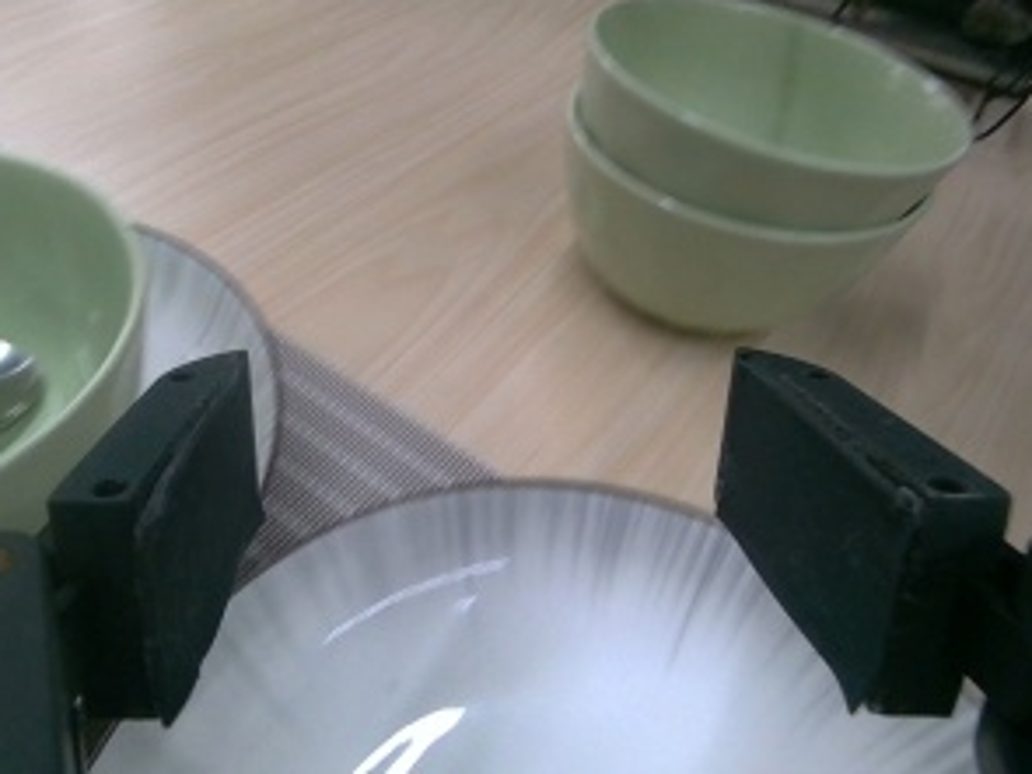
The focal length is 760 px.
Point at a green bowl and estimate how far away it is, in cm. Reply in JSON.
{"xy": [757, 110], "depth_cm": 29.3}
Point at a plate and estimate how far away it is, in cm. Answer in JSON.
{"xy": [536, 625], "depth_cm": 17.7}
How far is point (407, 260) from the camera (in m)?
0.295
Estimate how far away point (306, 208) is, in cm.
31.5
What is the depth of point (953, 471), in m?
0.065
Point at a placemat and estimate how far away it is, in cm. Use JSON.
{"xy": [358, 457], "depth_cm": 22.8}
